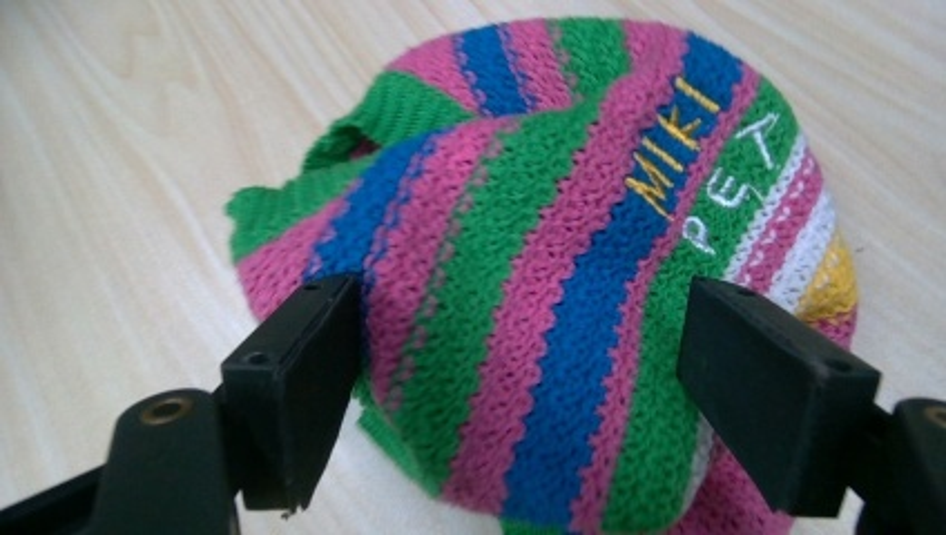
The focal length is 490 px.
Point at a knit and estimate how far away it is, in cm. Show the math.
Pixel: (565, 163)
Endpoints: (239, 275), (853, 275)
Apparent size = 853 - 239 = 614 px
Physical size ≈ 12.4 cm
Distance = focal length · physical size / apparent size = 490 · 12.4 / 614 = 9.9 cm
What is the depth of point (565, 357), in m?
0.09
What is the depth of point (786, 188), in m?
0.11
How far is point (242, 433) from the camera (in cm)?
6.3
